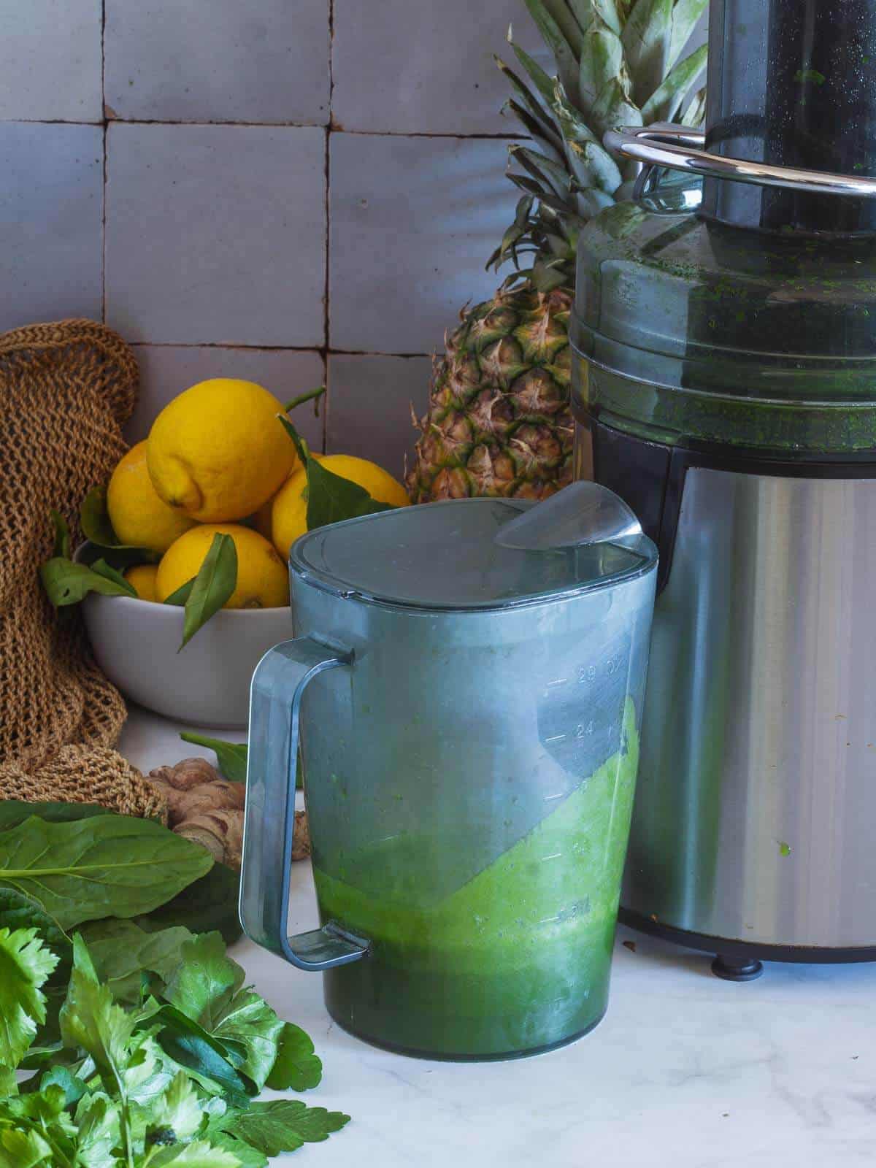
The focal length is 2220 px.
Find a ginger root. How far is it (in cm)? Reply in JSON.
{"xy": [213, 809], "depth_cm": 92.5}
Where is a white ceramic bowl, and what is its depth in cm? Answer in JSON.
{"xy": [188, 671], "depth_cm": 102.8}
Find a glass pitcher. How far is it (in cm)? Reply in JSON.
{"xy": [451, 774], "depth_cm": 75.4}
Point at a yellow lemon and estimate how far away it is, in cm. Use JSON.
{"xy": [220, 450], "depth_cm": 102.6}
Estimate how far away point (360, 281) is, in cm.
117.1
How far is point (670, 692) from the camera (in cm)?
80.7
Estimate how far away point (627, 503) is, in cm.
80.8
